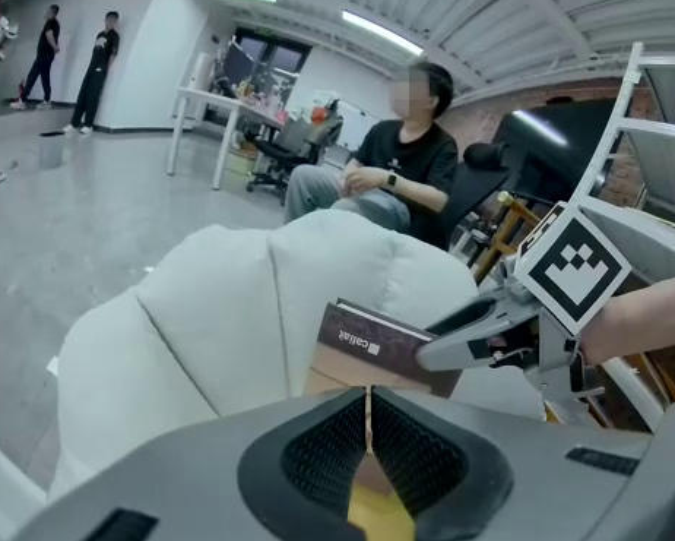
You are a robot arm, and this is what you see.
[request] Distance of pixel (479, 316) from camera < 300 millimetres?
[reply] yes
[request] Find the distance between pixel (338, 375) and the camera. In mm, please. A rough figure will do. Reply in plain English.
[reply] The distance between the lens and pixel (338, 375) is 241 millimetres.
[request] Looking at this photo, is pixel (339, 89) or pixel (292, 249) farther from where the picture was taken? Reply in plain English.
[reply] When pixel (339, 89) and pixel (292, 249) are compared by camera distance, the farther is pixel (339, 89).
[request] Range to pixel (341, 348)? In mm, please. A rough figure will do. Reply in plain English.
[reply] Pixel (341, 348) sits 238 millimetres from the camera.
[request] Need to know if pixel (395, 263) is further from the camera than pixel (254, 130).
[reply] no
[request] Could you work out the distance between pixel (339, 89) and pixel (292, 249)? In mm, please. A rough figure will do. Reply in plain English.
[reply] The segment joining pixel (339, 89) and pixel (292, 249) has a length of 5320 millimetres.
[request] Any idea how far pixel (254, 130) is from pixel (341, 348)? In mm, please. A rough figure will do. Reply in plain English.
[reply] The real-world distance between pixel (254, 130) and pixel (341, 348) is approximately 3197 millimetres.
